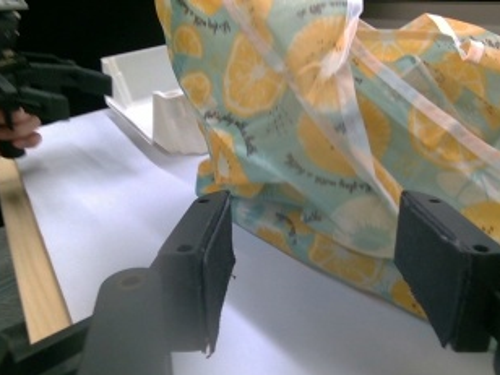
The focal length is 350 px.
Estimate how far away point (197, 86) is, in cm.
23.0
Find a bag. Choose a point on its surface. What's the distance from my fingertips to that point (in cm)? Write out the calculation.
Where the fingertips would meet: pixel (311, 215), depth ~ 11.2 cm
Bag: pixel (351, 112), depth ~ 15.1 cm
Ahead = object depth - fingertip depth = 15.1 - 11.2 = 3.9 cm
Right of the fingertips ~ 2.0 cm
Down from the fingertips ~ -4.1 cm
Total distance = sqrt(ahead**2 + right**2 + down**2) = sqrt(3.9**2 + 2.0**2 + (-4.1)**2) = 6.0 cm
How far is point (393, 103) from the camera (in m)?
0.181
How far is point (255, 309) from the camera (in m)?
0.224
